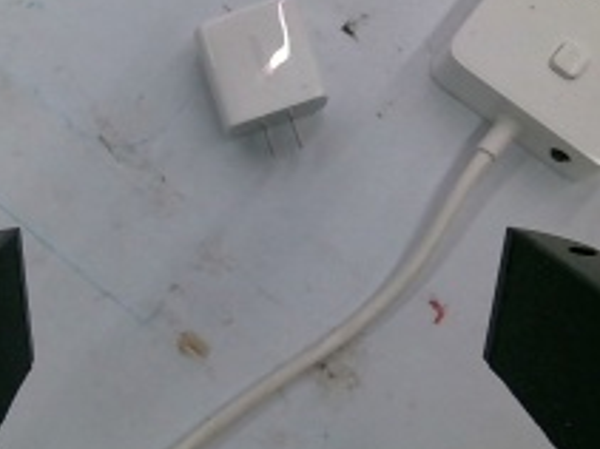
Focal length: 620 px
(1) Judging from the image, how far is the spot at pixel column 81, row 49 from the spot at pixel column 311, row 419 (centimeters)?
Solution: Roughly 20.7 centimeters in a straight line.
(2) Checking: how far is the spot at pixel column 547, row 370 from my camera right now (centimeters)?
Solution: That's 9.9 centimeters.
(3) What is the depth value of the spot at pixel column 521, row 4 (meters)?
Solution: 0.273 meters from the camera.
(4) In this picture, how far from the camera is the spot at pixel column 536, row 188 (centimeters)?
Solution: I'd say 29.6 centimeters.
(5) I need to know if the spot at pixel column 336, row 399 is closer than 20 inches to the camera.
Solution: yes
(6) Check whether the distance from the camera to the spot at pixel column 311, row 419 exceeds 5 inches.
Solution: yes
